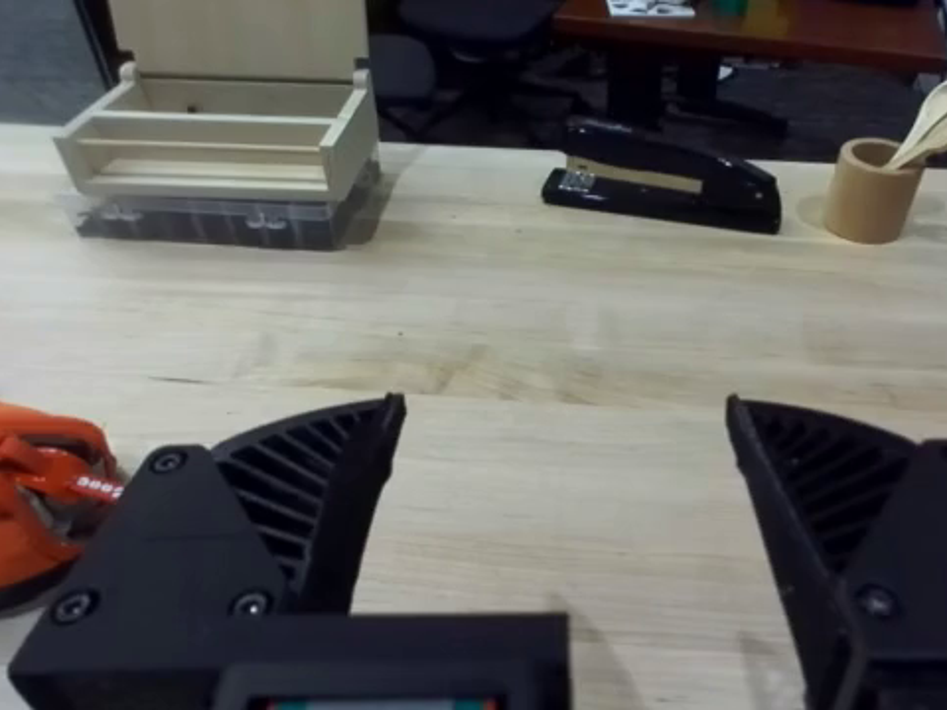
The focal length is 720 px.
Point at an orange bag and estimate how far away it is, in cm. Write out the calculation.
Pixel: (22, 484)
Opposite edges: (20, 407), (20, 602)
Span in pixels = 602 - 407 = 195 px
Physical span ≈ 8.0 cm
Distance = focal length * physical span / span in pixels = 720 * 8.0 / 195 = 29.5 cm
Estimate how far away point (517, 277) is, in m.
0.497
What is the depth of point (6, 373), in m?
0.414
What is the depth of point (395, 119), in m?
2.481
